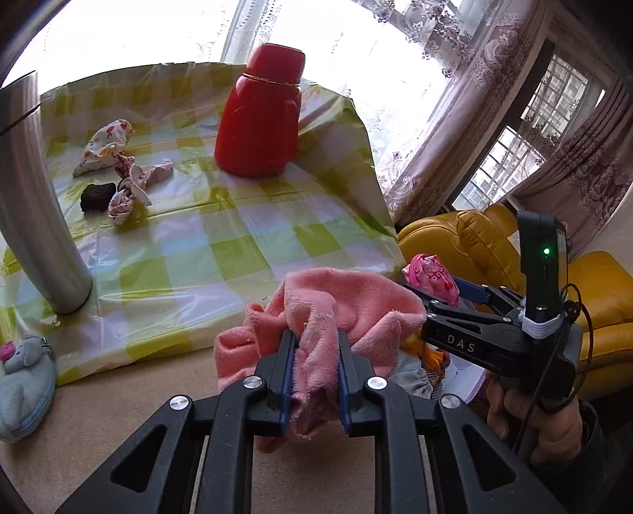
> The point at <416, 283> from the point at <219, 320>, distance? Answer in mm. Number only.
178
> Guess how far the point at <368, 372> is from the lens. Answer in mm. Number only.
85
> Say how far the red thermos at pixel <259, 114> is from the point at <477, 161>. Answer in mm. Number only. If it isn't there, say "missing".
2067
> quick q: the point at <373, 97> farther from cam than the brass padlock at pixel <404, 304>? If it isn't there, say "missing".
missing
